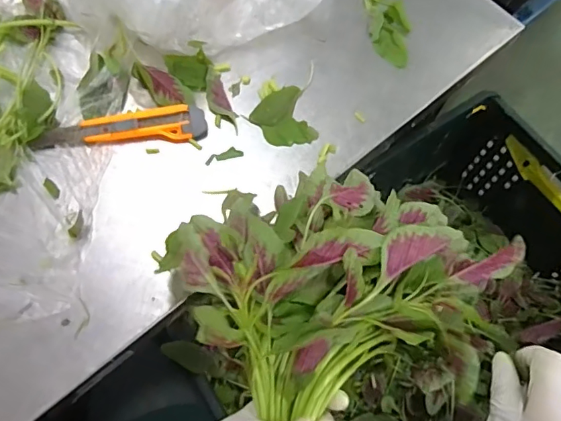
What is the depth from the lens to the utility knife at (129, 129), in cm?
55.7
